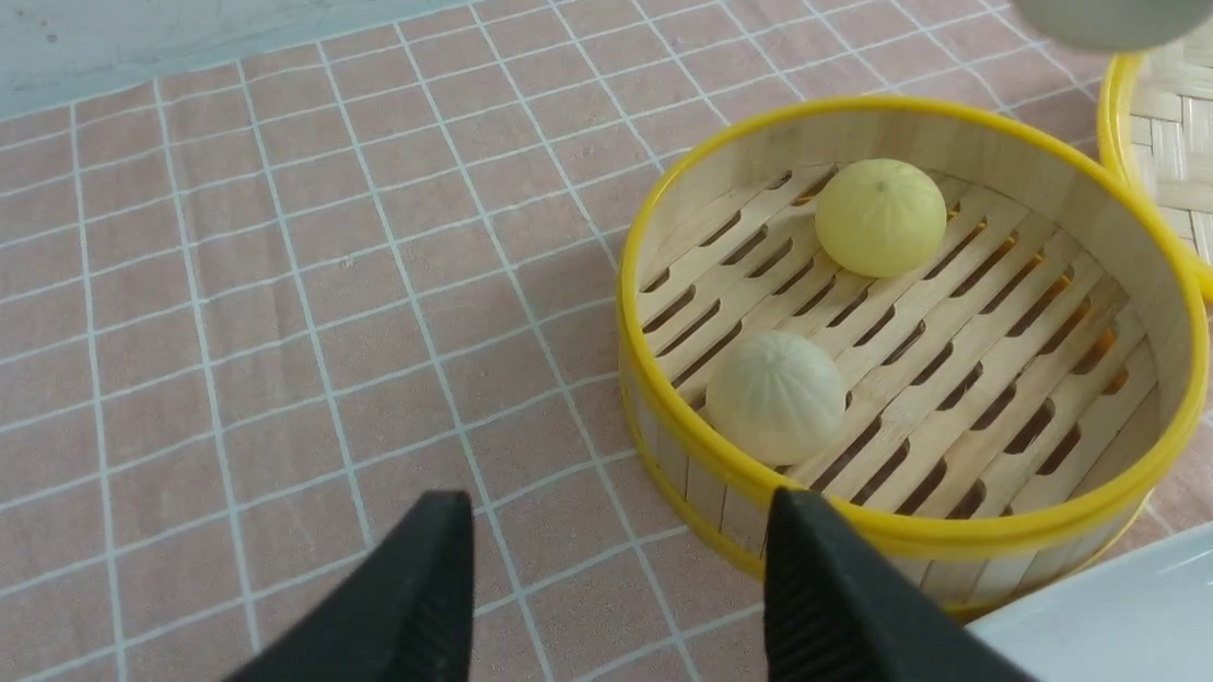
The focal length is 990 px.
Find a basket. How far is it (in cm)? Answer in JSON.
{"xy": [1022, 355], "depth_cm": 41.3}
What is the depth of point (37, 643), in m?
0.370
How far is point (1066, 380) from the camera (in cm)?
40.4
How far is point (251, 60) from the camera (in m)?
0.600
